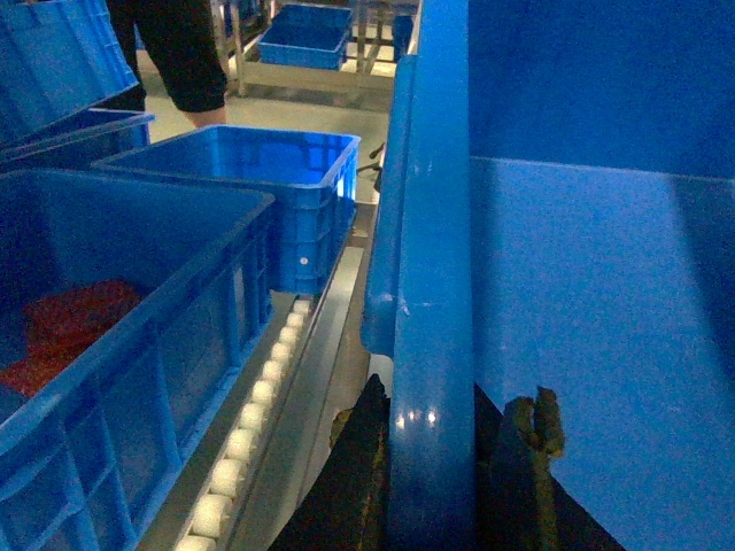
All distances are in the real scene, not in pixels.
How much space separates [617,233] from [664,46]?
109 mm

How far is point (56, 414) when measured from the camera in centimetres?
23.1

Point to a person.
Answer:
(185, 59)

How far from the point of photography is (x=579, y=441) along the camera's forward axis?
23.2cm

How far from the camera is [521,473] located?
68 mm

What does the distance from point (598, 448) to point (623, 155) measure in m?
0.196

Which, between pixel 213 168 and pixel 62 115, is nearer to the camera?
pixel 62 115

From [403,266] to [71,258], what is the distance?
67.2 centimetres

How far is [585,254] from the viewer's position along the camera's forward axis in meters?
0.290

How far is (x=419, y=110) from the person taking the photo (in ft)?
0.403

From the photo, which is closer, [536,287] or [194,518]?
[536,287]

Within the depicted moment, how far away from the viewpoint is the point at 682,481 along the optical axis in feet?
0.746

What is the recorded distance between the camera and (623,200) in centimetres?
31.0

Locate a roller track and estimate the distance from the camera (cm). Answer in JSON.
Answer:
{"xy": [258, 396], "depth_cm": 48.6}

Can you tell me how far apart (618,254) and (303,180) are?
775 millimetres

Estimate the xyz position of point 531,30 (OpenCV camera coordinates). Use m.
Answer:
(0.093, -0.159, 0.288)

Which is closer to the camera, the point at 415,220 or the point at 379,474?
the point at 379,474

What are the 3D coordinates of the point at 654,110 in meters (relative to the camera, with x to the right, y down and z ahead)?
(0.164, -0.106, 0.280)

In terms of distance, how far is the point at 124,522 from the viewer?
308mm
